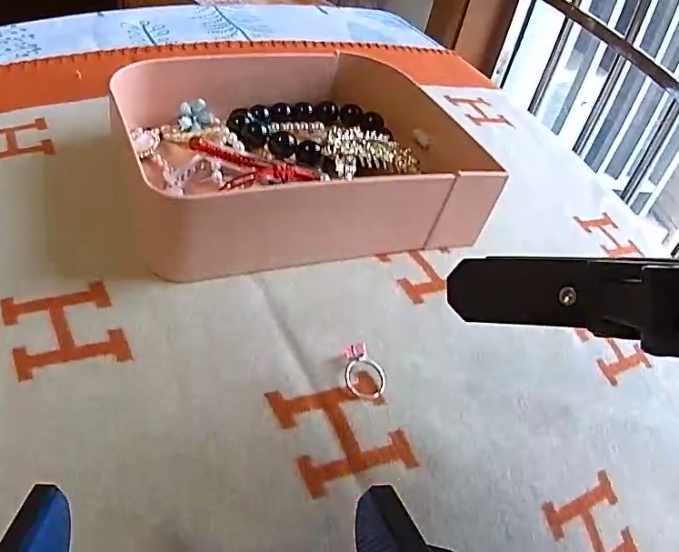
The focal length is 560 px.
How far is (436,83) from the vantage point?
0.463 metres

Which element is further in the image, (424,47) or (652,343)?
(424,47)

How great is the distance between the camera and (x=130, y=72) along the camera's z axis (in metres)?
0.271

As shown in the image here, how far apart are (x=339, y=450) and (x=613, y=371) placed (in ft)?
0.545

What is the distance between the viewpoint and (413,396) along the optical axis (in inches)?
8.78

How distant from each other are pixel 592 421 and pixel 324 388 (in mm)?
134

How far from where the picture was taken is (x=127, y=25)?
1.401 feet

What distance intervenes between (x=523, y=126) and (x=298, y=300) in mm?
307

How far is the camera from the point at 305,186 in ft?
0.733

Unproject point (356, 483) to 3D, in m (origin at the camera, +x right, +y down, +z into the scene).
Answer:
(0.008, 0.072, 0.189)

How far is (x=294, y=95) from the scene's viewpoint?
13.34 inches

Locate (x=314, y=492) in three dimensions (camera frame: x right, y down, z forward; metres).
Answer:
(-0.007, 0.074, 0.183)

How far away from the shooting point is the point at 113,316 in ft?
0.692

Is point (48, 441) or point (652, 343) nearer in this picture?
point (652, 343)

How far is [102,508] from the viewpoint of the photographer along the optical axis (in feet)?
0.513

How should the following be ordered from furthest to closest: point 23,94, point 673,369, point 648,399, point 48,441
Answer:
point 23,94, point 673,369, point 648,399, point 48,441

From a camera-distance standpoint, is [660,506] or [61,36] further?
[61,36]

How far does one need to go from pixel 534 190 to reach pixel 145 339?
28.5 cm

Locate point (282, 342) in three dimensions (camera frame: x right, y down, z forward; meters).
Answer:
(-0.023, 0.027, 0.225)

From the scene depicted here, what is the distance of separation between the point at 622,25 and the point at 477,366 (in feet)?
2.411

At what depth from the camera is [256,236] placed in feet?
0.760

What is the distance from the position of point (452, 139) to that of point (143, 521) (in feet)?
0.815

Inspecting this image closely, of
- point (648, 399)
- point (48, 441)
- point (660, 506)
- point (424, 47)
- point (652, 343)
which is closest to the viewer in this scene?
point (652, 343)
